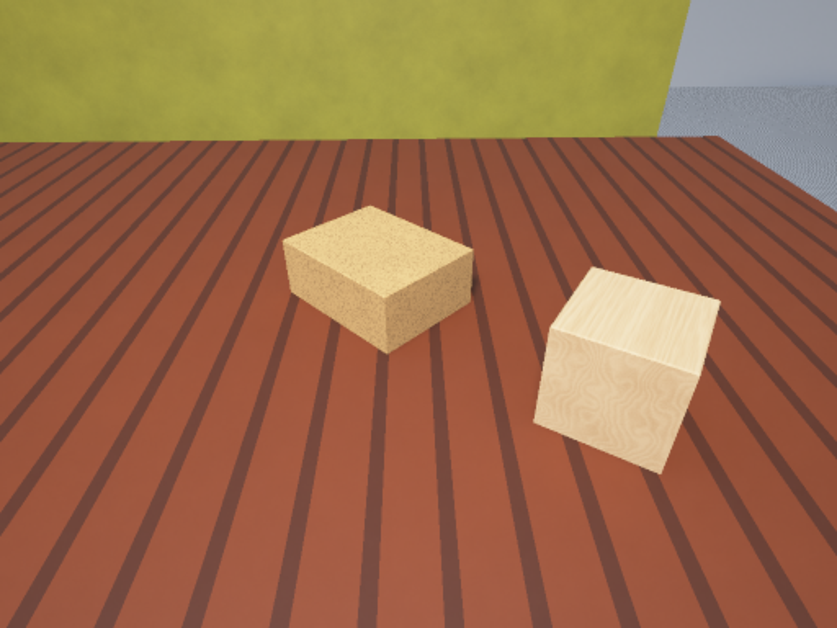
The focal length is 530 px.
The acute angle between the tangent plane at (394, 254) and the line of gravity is 90°.
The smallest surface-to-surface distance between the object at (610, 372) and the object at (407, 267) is 74mm.
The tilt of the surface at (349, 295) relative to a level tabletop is 90°.
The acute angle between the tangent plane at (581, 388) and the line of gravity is 0°.
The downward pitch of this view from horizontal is 35°.
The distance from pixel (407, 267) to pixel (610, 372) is 126mm.
